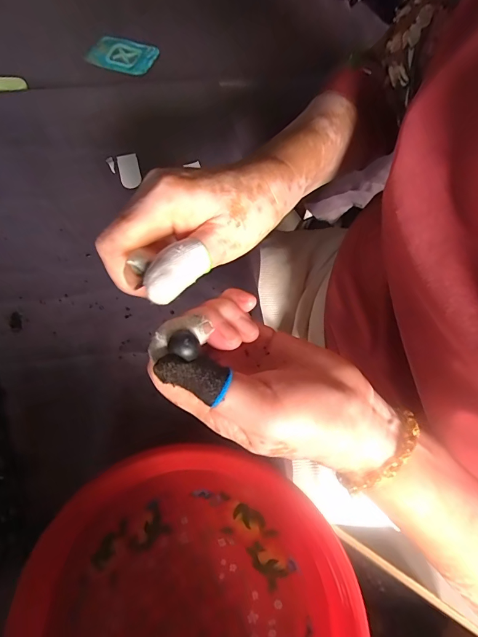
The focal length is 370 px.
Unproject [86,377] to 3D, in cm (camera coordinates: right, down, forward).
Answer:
(-14.0, 5.3, 32.8)

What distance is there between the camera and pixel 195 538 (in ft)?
0.958

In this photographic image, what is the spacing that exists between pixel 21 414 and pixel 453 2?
0.426 metres

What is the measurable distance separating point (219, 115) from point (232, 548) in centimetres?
50.5

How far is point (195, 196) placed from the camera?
187mm

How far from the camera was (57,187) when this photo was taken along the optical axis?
400 millimetres

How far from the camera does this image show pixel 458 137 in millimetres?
212

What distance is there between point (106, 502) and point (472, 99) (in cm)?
35.8

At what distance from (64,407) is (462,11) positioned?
39.0 centimetres

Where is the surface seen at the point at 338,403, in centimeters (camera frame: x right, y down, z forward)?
(4.9, 4.2, 18.8)

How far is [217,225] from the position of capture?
0.194 m

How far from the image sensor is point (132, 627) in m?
0.268

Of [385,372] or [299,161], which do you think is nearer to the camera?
[299,161]

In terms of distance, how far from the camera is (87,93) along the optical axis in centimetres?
46.3

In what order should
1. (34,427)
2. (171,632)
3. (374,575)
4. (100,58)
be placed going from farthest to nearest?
1. (374,575)
2. (100,58)
3. (34,427)
4. (171,632)

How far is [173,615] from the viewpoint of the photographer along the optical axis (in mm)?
274

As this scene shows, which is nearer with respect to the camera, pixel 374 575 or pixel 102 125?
pixel 102 125

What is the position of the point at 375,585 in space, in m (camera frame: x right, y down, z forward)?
(0.240, 0.474, 0.680)

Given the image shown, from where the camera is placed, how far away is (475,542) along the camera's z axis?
0.665ft

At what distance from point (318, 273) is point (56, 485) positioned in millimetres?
349

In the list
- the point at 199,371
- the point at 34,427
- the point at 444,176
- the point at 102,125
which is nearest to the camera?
the point at 199,371

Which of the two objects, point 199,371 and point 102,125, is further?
point 102,125

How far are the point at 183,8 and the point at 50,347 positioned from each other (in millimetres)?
945
